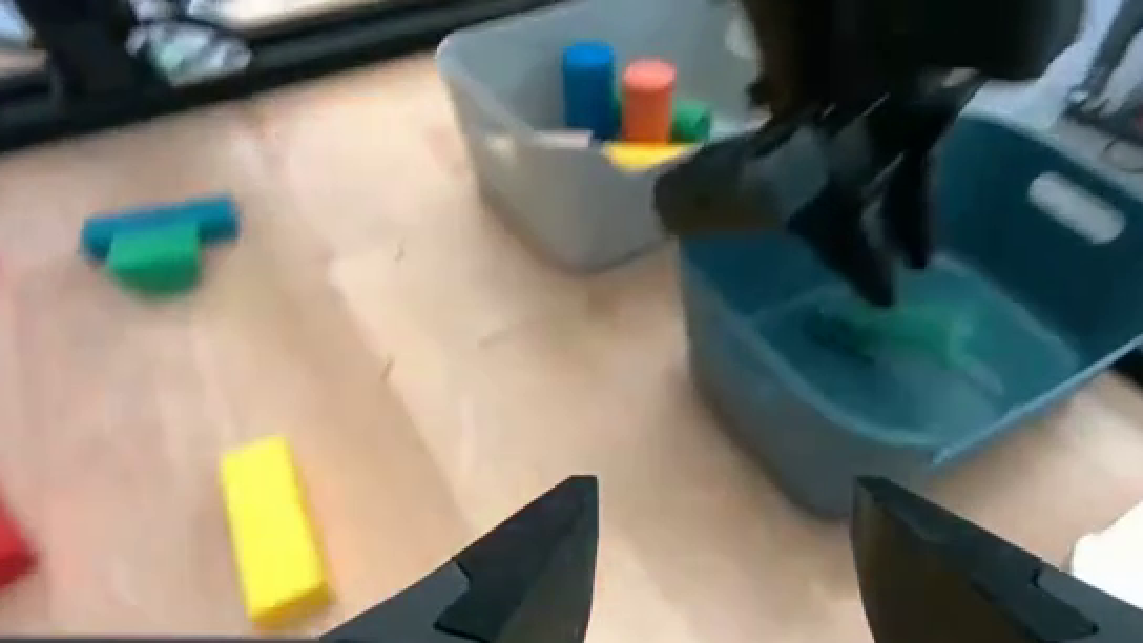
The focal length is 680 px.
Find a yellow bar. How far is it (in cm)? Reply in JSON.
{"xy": [280, 564], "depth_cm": 24.2}
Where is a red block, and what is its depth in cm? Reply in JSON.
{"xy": [9, 555], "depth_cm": 24.2}
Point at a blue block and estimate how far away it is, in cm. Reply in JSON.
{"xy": [209, 211], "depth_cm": 37.2}
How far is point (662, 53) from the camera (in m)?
0.457
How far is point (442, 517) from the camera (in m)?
0.273
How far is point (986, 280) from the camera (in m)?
0.367
